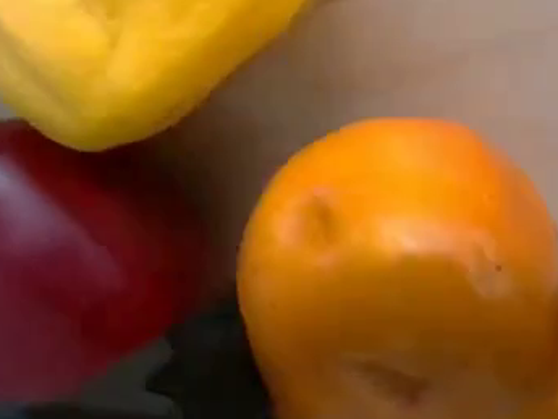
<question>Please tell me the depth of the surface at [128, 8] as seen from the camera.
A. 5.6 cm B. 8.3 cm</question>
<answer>B</answer>
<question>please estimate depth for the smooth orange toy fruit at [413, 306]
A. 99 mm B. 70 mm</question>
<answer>B</answer>
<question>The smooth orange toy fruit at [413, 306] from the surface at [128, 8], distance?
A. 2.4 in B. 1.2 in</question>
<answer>A</answer>
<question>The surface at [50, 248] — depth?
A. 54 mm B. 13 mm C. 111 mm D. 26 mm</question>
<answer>C</answer>
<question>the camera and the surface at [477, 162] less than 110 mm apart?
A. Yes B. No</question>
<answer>A</answer>
